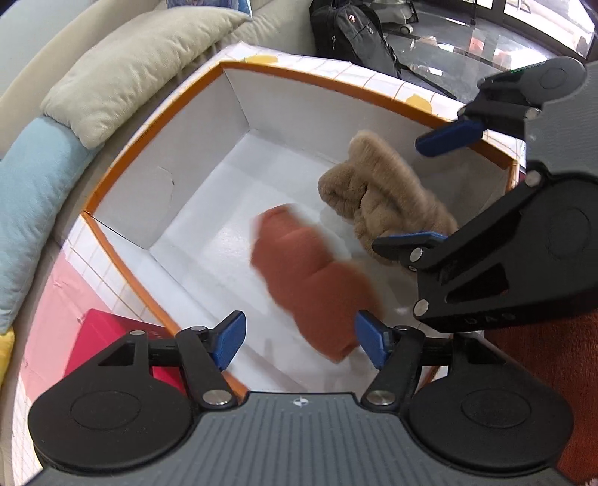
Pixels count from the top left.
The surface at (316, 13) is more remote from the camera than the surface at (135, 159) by 0.359 meters.
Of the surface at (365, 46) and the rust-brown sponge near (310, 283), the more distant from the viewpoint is the surface at (365, 46).
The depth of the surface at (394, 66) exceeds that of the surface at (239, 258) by 0.488 meters.
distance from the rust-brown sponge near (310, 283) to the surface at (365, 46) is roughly 0.806 meters
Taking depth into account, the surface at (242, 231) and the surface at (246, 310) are 0.083 meters apart.
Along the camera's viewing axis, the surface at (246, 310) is 0.257 meters out.
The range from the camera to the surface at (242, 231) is 0.288 meters.
